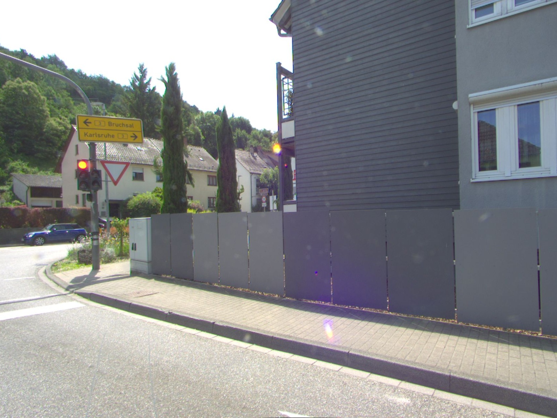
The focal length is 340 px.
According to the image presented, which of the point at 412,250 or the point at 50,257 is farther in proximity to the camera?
the point at 50,257

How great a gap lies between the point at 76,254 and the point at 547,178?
14.8m

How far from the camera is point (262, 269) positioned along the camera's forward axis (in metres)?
6.18

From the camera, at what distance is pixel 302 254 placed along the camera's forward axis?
18.6 feet

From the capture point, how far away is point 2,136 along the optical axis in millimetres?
59771

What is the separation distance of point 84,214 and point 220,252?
86.5 feet

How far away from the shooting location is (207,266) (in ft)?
23.7

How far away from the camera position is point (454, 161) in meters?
7.15

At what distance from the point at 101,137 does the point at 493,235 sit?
10480 mm

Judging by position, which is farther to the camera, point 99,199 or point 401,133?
point 99,199

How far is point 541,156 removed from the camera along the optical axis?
553cm

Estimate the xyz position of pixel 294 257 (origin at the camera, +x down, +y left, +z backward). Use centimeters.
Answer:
(78, -28, -571)

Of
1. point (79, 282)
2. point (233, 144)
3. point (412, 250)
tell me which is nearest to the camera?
point (412, 250)

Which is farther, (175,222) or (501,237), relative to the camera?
(175,222)

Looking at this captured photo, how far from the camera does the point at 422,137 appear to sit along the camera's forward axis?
24.9 feet

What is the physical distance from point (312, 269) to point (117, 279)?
5247 mm

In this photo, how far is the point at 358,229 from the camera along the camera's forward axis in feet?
16.6

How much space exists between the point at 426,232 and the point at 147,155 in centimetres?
4041

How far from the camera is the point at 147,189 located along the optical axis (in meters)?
39.1

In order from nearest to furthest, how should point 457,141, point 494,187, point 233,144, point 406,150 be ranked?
point 494,187, point 457,141, point 406,150, point 233,144

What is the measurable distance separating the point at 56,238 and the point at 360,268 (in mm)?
25015

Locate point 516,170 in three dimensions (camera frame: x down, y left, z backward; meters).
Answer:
(-0.63, -4.01, -5.56)

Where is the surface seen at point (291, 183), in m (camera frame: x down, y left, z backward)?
(-1.08, -0.58, -15.22)
